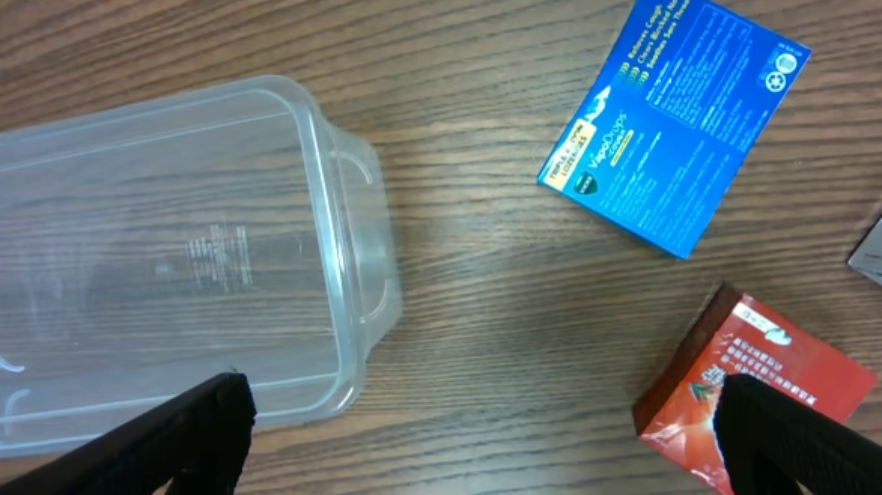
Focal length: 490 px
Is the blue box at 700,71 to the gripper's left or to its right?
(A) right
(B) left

A

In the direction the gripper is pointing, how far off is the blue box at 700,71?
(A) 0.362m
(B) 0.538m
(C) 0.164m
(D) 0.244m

C

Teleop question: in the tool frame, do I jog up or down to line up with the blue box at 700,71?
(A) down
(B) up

B

